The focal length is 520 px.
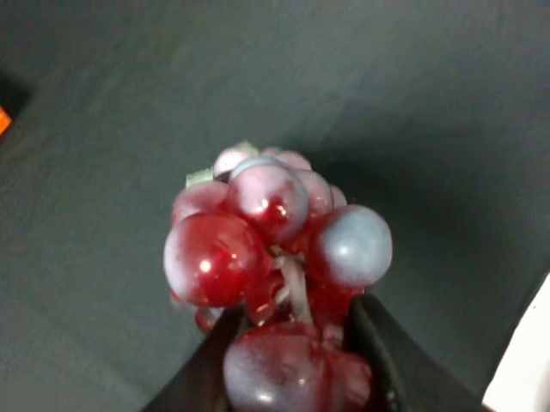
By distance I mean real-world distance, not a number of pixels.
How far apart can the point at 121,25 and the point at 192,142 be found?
0.113 metres

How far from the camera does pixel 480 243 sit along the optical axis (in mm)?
447

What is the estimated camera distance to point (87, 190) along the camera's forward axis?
0.407 meters

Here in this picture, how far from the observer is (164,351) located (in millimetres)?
396

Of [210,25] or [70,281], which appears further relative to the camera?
[210,25]

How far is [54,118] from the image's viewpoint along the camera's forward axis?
412 mm

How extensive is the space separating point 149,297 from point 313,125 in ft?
0.635

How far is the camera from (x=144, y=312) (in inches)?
15.70

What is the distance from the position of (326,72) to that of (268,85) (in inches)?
2.06

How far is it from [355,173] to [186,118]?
0.484ft

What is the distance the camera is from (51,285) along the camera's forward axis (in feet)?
1.285

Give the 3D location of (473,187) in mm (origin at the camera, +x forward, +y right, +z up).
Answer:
(454, 172, 14)

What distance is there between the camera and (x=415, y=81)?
463 millimetres

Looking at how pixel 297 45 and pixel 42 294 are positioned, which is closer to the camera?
pixel 42 294

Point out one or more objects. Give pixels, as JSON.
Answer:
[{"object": "grapes", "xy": [257, 248]}]

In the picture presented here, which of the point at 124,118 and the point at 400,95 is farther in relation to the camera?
the point at 400,95

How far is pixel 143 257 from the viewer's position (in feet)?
1.330

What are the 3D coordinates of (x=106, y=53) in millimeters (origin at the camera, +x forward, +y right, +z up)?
(426, -135, 121)
